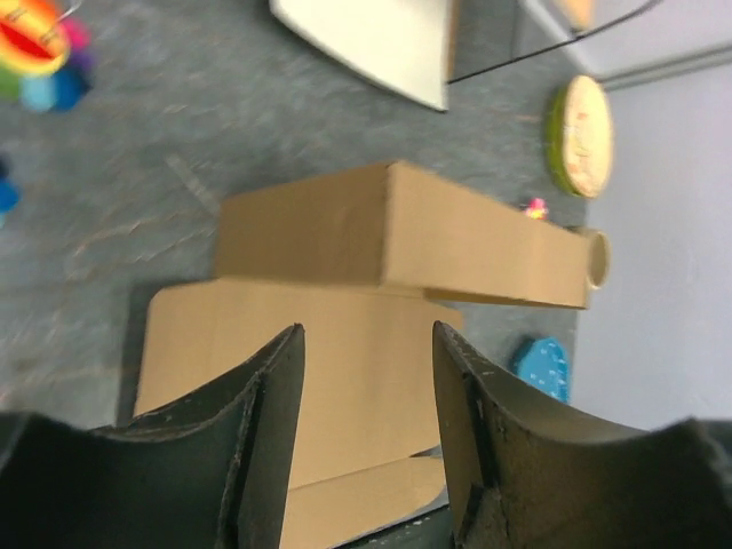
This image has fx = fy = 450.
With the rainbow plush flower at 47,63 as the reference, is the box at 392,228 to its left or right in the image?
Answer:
right
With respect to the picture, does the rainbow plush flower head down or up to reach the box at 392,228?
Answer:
down
